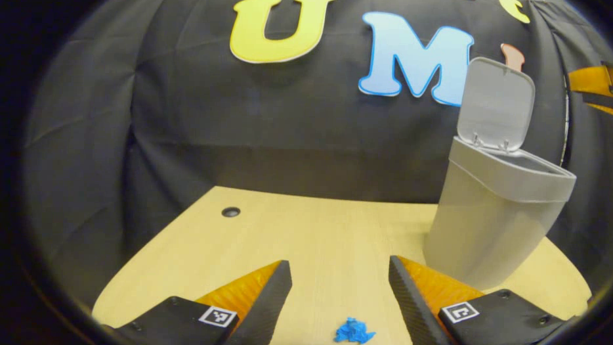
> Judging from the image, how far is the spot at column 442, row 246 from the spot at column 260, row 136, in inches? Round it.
23 in
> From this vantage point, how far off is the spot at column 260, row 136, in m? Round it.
0.65 m
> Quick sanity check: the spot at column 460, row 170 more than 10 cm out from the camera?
yes
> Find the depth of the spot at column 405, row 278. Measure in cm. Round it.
10 cm
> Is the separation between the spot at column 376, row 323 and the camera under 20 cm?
no
